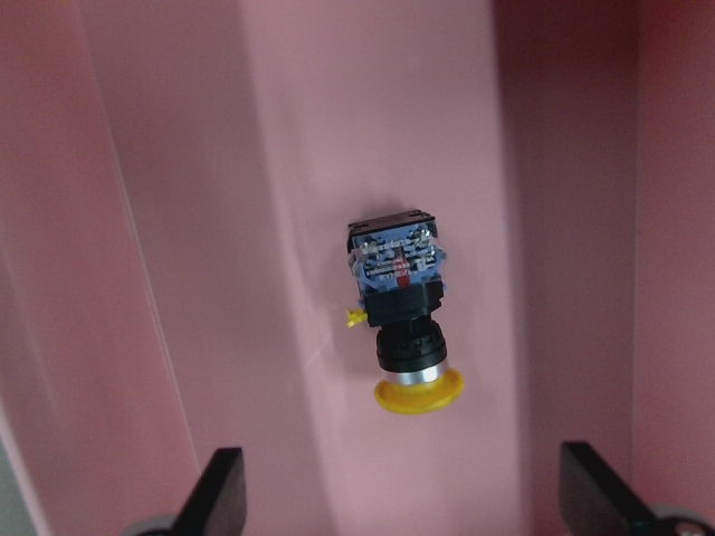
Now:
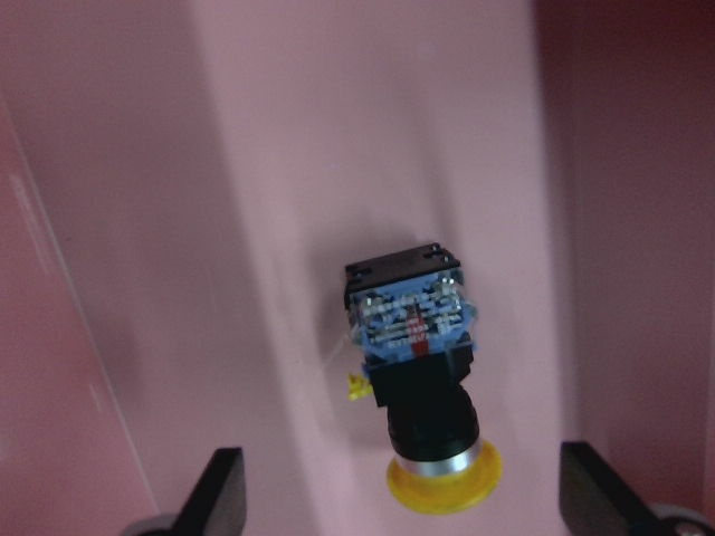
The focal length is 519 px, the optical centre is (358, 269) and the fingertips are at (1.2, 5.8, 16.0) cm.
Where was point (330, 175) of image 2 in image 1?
[340, 155]
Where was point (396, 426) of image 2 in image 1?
[383, 347]
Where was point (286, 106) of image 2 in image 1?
[309, 100]
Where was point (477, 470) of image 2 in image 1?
[444, 385]
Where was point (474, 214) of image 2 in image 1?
[447, 190]
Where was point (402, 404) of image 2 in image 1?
[388, 328]
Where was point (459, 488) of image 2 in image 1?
[430, 397]
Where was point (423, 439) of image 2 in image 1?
[404, 355]
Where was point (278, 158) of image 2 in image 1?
[302, 139]
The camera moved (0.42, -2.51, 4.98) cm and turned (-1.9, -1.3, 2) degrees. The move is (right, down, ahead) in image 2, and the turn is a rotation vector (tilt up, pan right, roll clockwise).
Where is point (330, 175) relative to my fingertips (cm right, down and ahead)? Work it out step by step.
Match in image 1: (340, 155)
Lens distortion: small
With the camera's turn undone = (340, 155) rotated by (1.9, 1.3, -2) degrees = (347, 137)
Disparity in y = 137 - 175 = -38 px
Pixels from centre = 137 - 269 = -132 px
Depth = (focal length * move down - pixels from centre * move ahead) / disparity = (519 * (-2.51) - (-132) * 4.98) / (-38) = (-1302.69 - (-657.36)) / (-38) = -645.33 / (-38) = 17.0 cm
Right of the camera = (x - centre x) * depth / focal length = (330 - 358) * 17.0 / 519 = -0.9 cm
Down from the camera = (y - centre y) * depth / focal length = (175 - 269) * 17.0 / 519 = -3.1 cm
From the fingertips = (right, down, depth) - fingertips = (-0.9, -3.1, 17.0) - (1.2, 5.8, 16.0) = (-2.1, -8.9, 1.0) cm
Would the fingertips close on that exact spot? no
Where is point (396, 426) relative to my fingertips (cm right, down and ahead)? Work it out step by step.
Match in image 1: (383, 347)
Lens distortion: small
With the camera's turn undone = (383, 347) rotated by (1.9, 1.3, -2) degrees = (397, 328)
Disparity in y = 328 - 426 = -98 px
Pixels from centre = 328 - 269 = 59 px
Depth = (focal length * move down - pixels from centre * move ahead) / disparity = (519 * (-2.51) - 59 * 4.98) / (-98) = (-1302.69 - 293.82) / (-98) = -1596.51 / (-98) = 16.3 cm
Right of the camera = (x - centre x) * depth / focal length = (396 - 358) * 16.3 / 519 = 1.2 cm
Down from the camera = (y - centre y) * depth / focal length = (426 - 269) * 16.3 / 519 = 4.9 cm
From the fingertips = (right, down, depth) - fingertips = (1.2, 4.9, 16.3) - (1.2, 5.8, 16.0) = (0.0, -0.9, 0.3) cm
Would the fingertips close on that exact spot? yes
